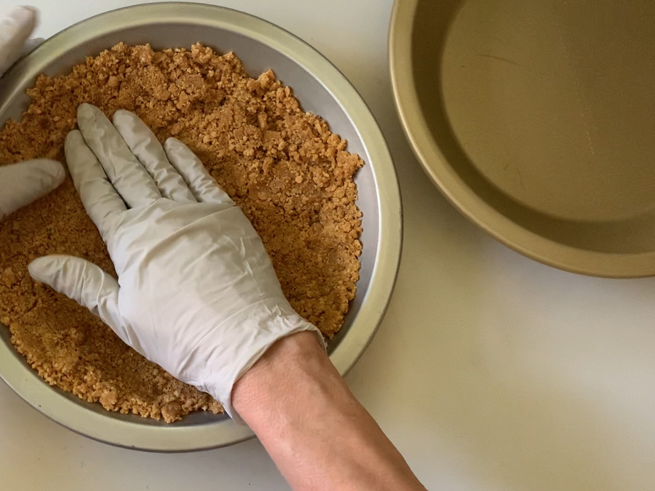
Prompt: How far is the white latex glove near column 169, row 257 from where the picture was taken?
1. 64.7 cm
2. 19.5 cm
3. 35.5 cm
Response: 3. 35.5 cm

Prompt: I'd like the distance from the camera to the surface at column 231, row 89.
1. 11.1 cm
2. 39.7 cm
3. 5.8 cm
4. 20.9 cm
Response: 2. 39.7 cm

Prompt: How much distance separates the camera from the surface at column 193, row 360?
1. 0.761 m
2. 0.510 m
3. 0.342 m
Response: 3. 0.342 m

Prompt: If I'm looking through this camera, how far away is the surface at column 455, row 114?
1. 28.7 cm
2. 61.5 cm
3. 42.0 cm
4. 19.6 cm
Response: 3. 42.0 cm

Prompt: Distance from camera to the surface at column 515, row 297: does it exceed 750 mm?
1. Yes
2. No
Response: 2. No

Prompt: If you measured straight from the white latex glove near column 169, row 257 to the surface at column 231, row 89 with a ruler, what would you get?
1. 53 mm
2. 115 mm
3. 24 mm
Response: 2. 115 mm

